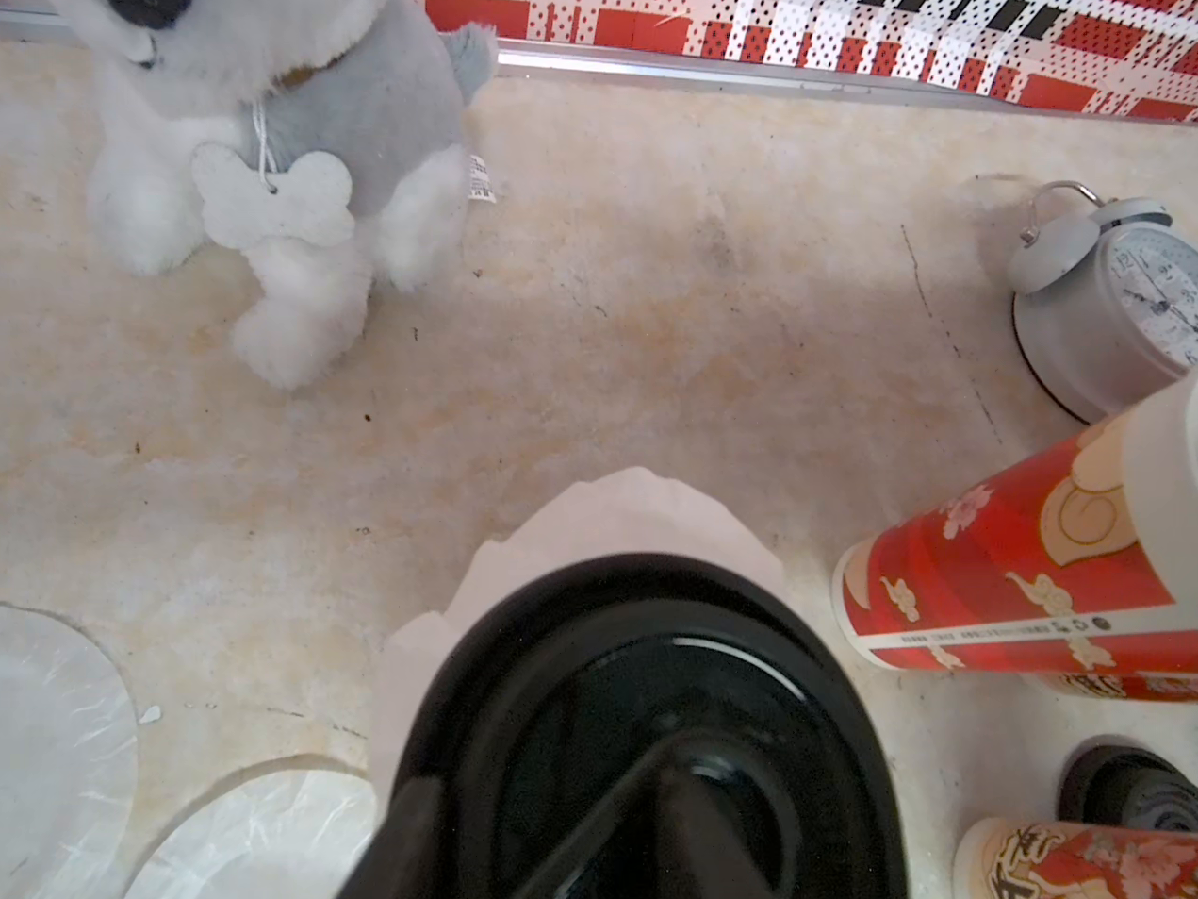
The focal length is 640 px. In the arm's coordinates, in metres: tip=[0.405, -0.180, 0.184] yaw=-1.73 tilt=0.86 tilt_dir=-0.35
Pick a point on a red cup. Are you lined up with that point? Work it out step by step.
Red cup: at (1038, 874)
Going straight down, the gripper lands at: (548, 812)
Error right in the picture ≈ 0.227 m
Error up in the picture ≈ -0.043 m
Picture right, in the arm's axes = (cos(yaw), sin(yaw)) = (cos(-1.73), sin(-1.73)) = (-0.159, -0.987)
Picture up, in the arm's axes = (-sin(yaw), cos(yaw)) = (0.987, -0.159)
Move = error right × picture right + error up × picture up = 0.227 × (-0.159, -0.987) + (-0.043) × (0.987, -0.159) = (-0.079, -0.217) m
Target = tip + move = (0.405, -0.180) + (-0.079, -0.217) = (0.326, -0.397) m
Distance to move = √((-0.079)² + (-0.217)²) = 0.231 m
Lined up (within 0.02 m)? 0.231 ≥ 0.02, so no
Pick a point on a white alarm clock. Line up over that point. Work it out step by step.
White alarm clock: at (1125, 304)
Going straight down, the gripper lands at: (548, 812)
Error right in the picture ≈ 0.364 m
Error up in the picture ≈ 0.216 m
Picture right, in the arm's axes = (cos(yaw), sin(yaw)) = (cos(-1.73), sin(-1.73)) = (-0.159, -0.987)
Picture up, in the arm's axes = (-sin(yaw), cos(yaw)) = (0.987, -0.159)
Move = error right × picture right + error up × picture up = 0.364 × (-0.159, -0.987) + 0.216 × (0.987, -0.159) = (0.155, -0.394) m
Target = tip + move = (0.405, -0.180) + (0.155, -0.394) = (0.560, -0.574) m
Distance to move = √(0.155² + (-0.394)²) = 0.423 m
Lined up already (within 0.02 m)? 0.423 ≥ 0.02, so no
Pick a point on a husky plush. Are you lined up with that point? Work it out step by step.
Husky plush: at (277, 162)
Going straight down, the gripper lands at: (548, 812)
Error right in the picture ≈ -0.076 m
Error up in the picture ≈ 0.176 m
Picture right, in the arm's axes = (cos(yaw), sin(yaw)) = (cos(-1.73), sin(-1.73)) = (-0.159, -0.987)
Picture up, in the arm's axes = (-sin(yaw), cos(yaw)) = (0.987, -0.159)
Move = error right × picture right + error up × picture up = -0.076 × (-0.159, -0.987) + 0.176 × (0.987, -0.159) = (0.186, 0.047) m
Target = tip + move = (0.405, -0.180) + (0.186, 0.047) = (0.591, -0.133) m
Distance to move = √(0.186² + 0.047²) = 0.192 m
Lined up (within 0.02 m)? 0.192 ≥ 0.02, so no
